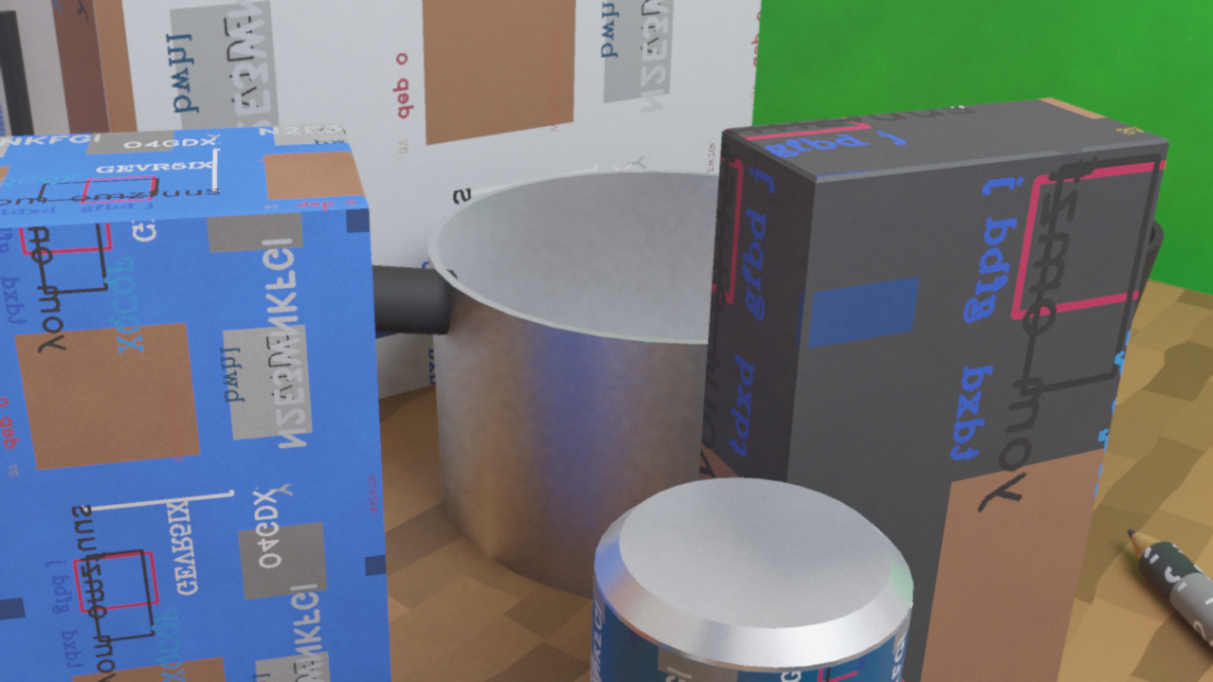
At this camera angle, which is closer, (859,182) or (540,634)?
(859,182)

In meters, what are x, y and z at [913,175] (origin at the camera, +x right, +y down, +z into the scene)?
(0.059, -0.032, 0.257)

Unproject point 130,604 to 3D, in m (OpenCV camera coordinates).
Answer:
(-0.107, 0.059, 0.301)

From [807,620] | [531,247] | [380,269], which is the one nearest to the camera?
[807,620]

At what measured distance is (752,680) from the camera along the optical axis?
20.1cm

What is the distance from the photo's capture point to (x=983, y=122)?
0.29 meters

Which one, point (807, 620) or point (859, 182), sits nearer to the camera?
point (807, 620)

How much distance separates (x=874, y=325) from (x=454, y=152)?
30.2cm

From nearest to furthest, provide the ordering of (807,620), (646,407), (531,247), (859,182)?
1. (807,620)
2. (859,182)
3. (646,407)
4. (531,247)

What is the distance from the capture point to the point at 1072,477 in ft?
1.02

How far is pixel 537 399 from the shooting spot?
41.2 centimetres

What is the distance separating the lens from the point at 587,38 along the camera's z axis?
0.56m

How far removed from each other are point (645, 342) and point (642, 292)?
172mm

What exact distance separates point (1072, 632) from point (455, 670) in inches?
7.69

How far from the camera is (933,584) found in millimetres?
305

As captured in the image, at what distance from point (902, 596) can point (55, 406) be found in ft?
0.58

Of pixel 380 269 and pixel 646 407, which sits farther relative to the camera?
pixel 380 269

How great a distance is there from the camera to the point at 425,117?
0.52 metres

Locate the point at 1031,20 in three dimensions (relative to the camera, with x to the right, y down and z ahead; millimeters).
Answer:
(242, -182, 762)

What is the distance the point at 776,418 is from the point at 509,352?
0.15 m

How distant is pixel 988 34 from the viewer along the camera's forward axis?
780 mm

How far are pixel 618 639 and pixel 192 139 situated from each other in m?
0.17

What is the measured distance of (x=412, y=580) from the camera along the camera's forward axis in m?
0.44
